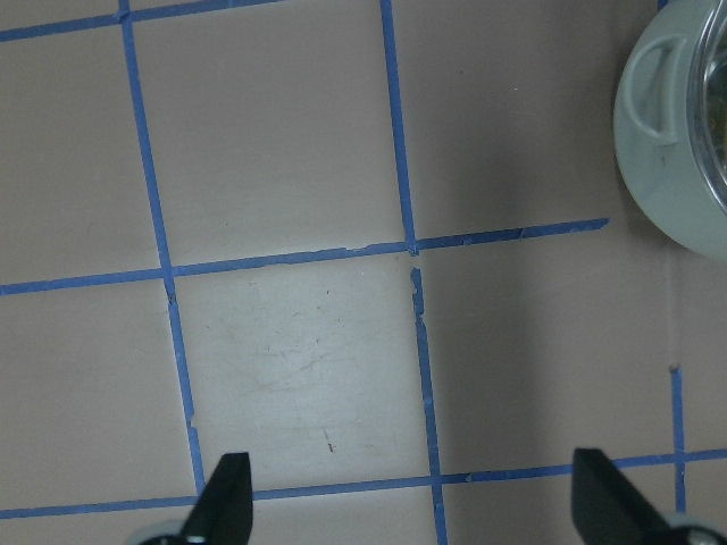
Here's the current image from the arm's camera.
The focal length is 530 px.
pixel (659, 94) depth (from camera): 14.8 in.
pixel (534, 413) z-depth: 20.2 in.
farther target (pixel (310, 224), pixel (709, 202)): Pixel (310, 224).
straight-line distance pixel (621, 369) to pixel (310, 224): 12.9 in.
